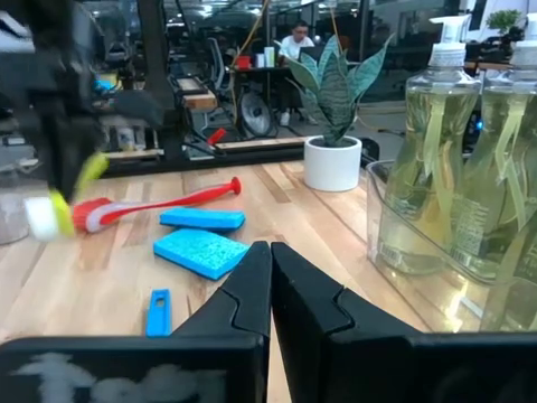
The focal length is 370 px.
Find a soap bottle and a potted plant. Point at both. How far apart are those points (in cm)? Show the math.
Soap bottle: at (498, 194), depth ≈ 34.2 cm
Potted plant: at (331, 85), depth ≈ 54.3 cm
Gap in the image plane ≈ 19.9 cm
Depth gap = 54.3 - 34.2 = 20.1 cm
Distance = √(gap in the image plane² + depth gap²) = √(19.9² + 20.1²) = 28.3 cm
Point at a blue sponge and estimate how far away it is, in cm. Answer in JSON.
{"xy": [207, 253], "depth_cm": 41.3}
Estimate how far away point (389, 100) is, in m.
4.78
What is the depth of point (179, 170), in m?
0.73
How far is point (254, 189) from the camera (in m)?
0.63
